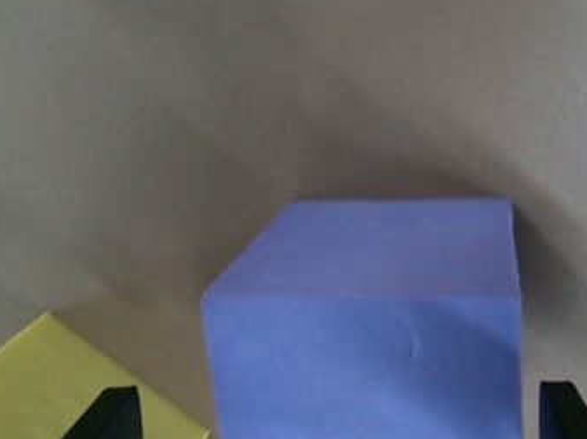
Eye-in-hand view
### Which way in the image, up or down, should the robot move the yellow block at column 7, row 410 to put it at the blue block at column 364, row 323?
[A] down
[B] up
[B] up

### Which horizontal side of the yellow block at column 7, row 410 does the robot's hand occupy in the photo?
[A] left
[B] right
[B] right

### To bring the blue block at column 364, row 323 to the yellow block at column 7, row 410, is the motion to the right or to the left in the image?
[A] right
[B] left
[B] left

